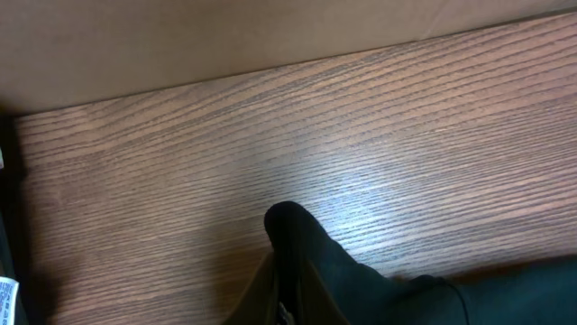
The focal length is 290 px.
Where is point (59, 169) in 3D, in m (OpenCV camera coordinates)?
(-0.188, 0.005, 0.238)

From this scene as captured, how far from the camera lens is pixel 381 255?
21.7cm

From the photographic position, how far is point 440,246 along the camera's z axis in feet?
0.714

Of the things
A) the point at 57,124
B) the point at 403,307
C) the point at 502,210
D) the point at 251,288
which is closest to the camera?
the point at 251,288

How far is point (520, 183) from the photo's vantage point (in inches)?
8.93

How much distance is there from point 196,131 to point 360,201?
144 millimetres

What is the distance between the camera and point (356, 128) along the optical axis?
0.239 m

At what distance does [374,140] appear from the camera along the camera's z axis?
0.777 ft

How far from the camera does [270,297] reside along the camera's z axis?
65 millimetres

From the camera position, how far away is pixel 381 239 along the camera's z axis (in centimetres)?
21.9

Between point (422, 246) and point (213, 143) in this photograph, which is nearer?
point (422, 246)

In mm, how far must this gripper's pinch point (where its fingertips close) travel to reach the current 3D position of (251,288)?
28

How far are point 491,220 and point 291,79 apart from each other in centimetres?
19.3

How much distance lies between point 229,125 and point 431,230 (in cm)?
17.9

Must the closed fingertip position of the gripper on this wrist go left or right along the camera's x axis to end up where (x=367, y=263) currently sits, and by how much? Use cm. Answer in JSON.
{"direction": "right", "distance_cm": 5.9}

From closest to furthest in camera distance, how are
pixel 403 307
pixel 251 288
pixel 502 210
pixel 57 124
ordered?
pixel 251 288, pixel 403 307, pixel 502 210, pixel 57 124

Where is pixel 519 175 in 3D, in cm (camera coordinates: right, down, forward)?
(18.1, 1.0, 22.8)

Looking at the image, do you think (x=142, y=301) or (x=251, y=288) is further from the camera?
(x=142, y=301)

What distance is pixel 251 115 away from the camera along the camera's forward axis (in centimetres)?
24.4

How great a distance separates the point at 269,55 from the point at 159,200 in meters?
0.143

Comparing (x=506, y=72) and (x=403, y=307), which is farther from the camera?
(x=506, y=72)

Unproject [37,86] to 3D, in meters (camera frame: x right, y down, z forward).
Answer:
(-0.176, -0.054, 0.202)

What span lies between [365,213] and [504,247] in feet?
0.346

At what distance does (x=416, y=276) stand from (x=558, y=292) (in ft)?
0.316

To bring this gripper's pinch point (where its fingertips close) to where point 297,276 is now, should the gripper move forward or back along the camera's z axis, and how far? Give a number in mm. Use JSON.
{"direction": "back", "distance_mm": 20}

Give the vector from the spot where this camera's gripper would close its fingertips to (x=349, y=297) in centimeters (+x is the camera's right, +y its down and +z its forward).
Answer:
(4.3, 6.0, 10.9)

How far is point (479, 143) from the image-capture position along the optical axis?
23.5cm
